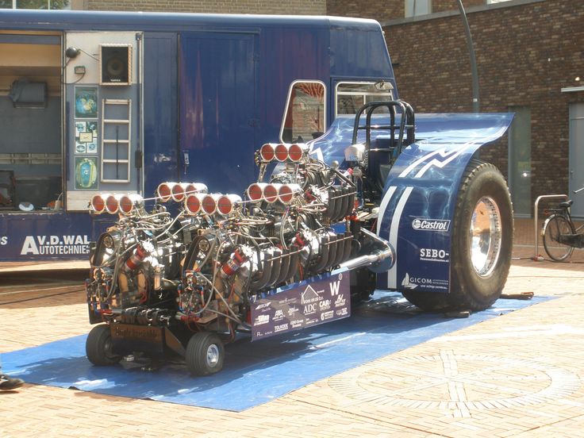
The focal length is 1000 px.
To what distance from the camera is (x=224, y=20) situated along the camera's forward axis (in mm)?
12617

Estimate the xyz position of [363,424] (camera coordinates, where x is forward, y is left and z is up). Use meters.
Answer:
(6.04, -0.43, -1.24)

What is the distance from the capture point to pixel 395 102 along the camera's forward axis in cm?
996

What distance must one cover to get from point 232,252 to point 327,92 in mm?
6208

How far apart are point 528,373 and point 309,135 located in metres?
6.46

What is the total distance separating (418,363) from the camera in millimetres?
7621

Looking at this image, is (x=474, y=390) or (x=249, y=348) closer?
(x=474, y=390)

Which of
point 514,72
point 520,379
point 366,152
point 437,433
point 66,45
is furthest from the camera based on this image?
point 514,72

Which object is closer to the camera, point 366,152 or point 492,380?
point 492,380

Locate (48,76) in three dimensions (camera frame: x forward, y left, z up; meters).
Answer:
(14.38, 3.50, 2.05)

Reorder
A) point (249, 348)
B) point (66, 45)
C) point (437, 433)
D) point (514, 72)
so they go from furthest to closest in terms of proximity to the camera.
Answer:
1. point (514, 72)
2. point (66, 45)
3. point (249, 348)
4. point (437, 433)

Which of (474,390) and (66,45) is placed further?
(66,45)

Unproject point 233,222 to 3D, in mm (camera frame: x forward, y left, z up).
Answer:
(7445, 434, -27)

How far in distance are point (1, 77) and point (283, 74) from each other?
433cm

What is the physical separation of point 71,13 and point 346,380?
7018 millimetres

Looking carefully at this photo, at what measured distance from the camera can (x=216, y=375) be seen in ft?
24.3

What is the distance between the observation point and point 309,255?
26.3ft

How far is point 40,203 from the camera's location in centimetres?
1341

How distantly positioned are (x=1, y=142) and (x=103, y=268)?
25.2 ft

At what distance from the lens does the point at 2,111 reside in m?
14.5

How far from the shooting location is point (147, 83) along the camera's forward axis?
1242 centimetres

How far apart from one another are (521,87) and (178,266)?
1915cm

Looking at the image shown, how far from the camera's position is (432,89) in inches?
1093
